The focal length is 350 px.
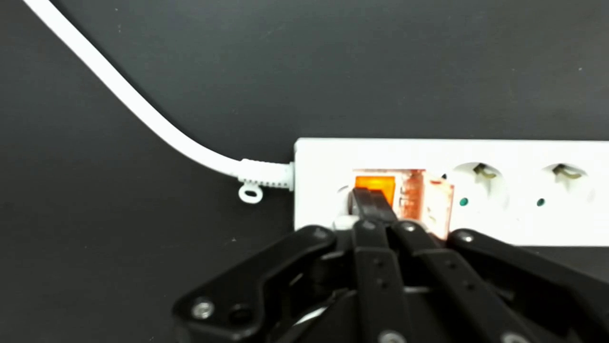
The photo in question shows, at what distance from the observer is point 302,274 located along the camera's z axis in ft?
0.381

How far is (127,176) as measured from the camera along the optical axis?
202 mm

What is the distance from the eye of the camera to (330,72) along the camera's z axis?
0.625ft

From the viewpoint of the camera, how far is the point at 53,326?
0.741 ft

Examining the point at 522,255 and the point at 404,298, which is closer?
the point at 404,298

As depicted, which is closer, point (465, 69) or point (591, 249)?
point (465, 69)

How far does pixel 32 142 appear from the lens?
19.6 cm

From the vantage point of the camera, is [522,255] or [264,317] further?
[522,255]

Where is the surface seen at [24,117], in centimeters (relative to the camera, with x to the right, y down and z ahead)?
(-15.6, -3.1, 19.3)

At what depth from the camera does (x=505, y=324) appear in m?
0.073

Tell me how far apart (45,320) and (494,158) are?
0.943ft

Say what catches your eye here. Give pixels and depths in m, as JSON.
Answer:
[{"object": "orange rectangular rocker", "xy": [380, 183], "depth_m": 0.182}, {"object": "black tabletop", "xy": [428, 71], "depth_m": 0.192}]

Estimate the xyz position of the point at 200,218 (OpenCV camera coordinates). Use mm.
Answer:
(-64, 27, 210)

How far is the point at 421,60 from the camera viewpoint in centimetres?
19.0

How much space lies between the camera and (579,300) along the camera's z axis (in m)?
0.092

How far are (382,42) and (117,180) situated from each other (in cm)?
16.9

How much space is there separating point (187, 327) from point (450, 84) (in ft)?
0.584

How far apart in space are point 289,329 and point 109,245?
15.5 centimetres
